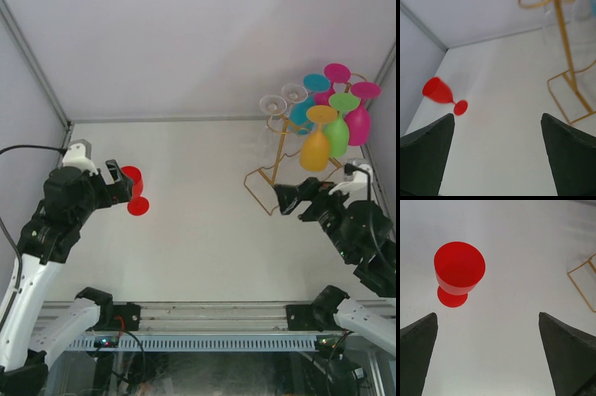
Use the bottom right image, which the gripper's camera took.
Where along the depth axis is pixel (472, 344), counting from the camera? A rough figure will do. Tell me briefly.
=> The depth is 41cm.
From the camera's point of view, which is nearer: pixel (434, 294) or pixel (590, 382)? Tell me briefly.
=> The closer one is pixel (590, 382).
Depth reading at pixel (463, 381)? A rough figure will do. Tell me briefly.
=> That's 39cm.
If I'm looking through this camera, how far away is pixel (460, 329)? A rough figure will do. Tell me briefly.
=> Pixel (460, 329) sits about 41cm away.
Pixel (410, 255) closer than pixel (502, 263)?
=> Yep.
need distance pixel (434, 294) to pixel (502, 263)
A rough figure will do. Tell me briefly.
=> The distance is about 21cm.
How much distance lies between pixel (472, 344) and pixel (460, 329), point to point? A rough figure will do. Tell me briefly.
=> Looks like 5cm.
